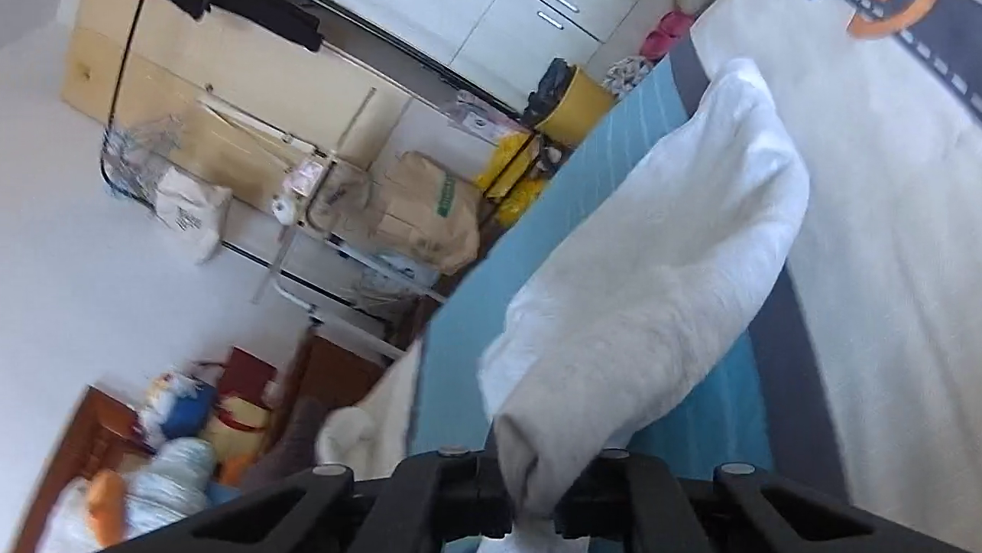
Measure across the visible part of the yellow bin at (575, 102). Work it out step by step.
Real size ≈ 21.7 cm
Edge pixels: (543, 135), (588, 75)
Apparent size = √((588 − 543)² + (135 − 75)²) = 75 px
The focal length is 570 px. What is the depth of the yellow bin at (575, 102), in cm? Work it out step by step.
Distance = focal length × real size ÷ apparent size = 570 × 21.7 ÷ 75 = 164.9 cm
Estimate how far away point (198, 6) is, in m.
1.266
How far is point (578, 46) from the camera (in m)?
1.749
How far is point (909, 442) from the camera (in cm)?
17.3
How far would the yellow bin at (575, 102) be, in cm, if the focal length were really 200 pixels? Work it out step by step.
Distance = focal length × real size ÷ apparent size = 200 × 21.7 ÷ 75 = 57.9 cm
